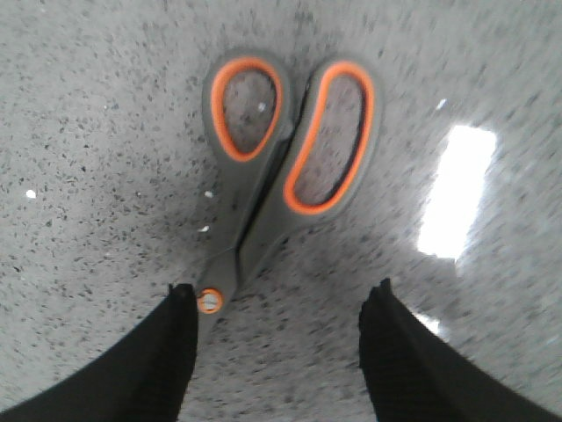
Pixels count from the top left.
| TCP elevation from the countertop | 7.3 centimetres |
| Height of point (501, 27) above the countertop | 0.0 centimetres |
